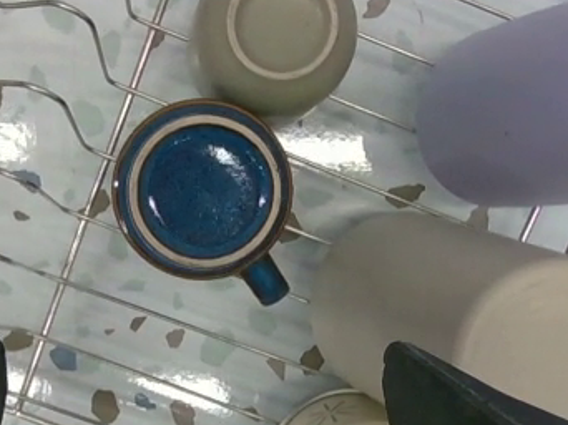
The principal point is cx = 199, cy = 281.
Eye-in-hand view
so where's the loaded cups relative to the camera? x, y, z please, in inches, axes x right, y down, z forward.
(4.2, -2.3, 7.7)
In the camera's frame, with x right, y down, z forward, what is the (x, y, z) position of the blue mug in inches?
(0.1, -1.2, 8.4)
